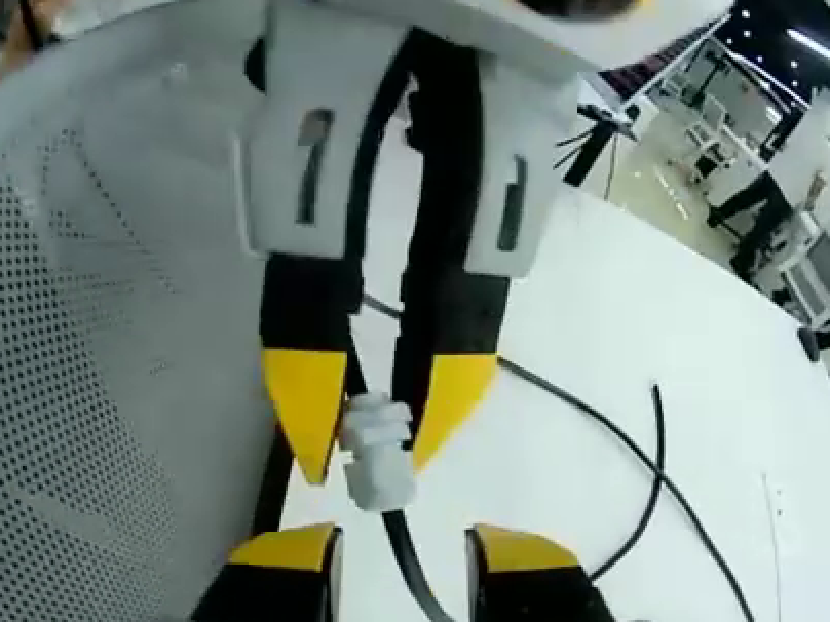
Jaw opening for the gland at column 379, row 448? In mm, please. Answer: Maybe 16 millimetres.
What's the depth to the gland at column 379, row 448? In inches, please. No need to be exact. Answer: About 4 inches.
